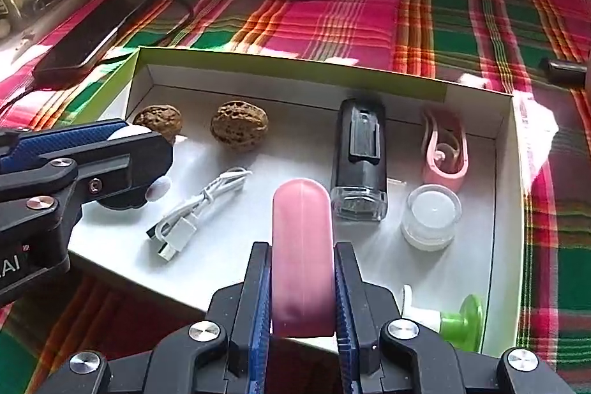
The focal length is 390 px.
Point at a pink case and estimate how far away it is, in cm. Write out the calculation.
Location: (301, 211)
Endpoints: (272, 258), (332, 258)
Span in the image = 332 - 272 = 60 px
True span ≈ 1.7 cm
Depth = focal length · true span / span in the image = 390 · 1.7 / 60 = 11.1 cm
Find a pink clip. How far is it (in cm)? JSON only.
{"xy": [443, 144], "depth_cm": 19.2}
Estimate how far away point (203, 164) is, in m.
0.22
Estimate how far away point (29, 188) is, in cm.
8.5
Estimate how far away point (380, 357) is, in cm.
7.3
